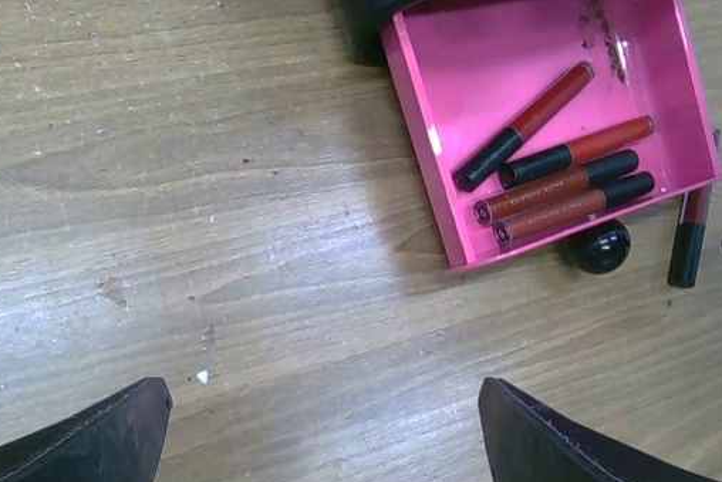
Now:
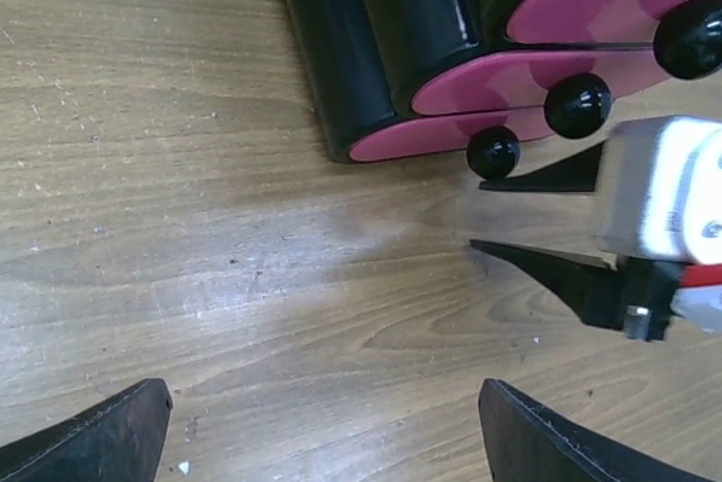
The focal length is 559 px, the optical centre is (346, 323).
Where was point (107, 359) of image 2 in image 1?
[117, 264]
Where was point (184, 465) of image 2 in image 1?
[202, 374]
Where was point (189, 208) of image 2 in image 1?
[197, 105]
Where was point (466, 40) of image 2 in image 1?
moved
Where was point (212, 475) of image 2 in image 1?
[232, 385]
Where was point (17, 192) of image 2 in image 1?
[16, 95]
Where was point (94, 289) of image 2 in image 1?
[100, 193]
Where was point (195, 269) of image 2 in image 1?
[205, 170]
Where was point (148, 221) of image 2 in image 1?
[153, 120]
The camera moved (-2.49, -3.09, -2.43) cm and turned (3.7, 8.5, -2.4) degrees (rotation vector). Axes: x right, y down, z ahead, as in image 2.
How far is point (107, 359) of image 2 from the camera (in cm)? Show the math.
Match in image 1: (117, 264)
Lens distortion: small
Without the rotation = (117, 264) rotated by (-3.7, -8.5, 2.4) degrees = (17, 285)
Parallax in x = 17 - 107 = -90 px
Pixels from centre = 17 - 346 = -329 px
Depth = (focal length · move right - pixels from centre · move ahead) / parallax = (559 · (-2.49) - (-329) · (-2.43)) / (-90) = (-1391.91 - 799.47) / (-90) = -2191.38 / (-90) = 24.3 cm
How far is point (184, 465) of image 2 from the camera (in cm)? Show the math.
Match in image 1: (202, 374)
Lens distortion: small
Without the rotation = (202, 374) rotated by (-3.7, -8.5, 2.4) degrees = (105, 406)
Parallax in x = 105 - 184 = -79 px
Pixels from centre = 105 - 346 = -241 px
Depth = (focal length · move right - pixels from centre · move ahead) / parallax = (559 · (-2.49) - (-241) · (-2.43)) / (-79) = (-1391.91 - 585.63) / (-79) = -1977.54 / (-79) = 25.0 cm
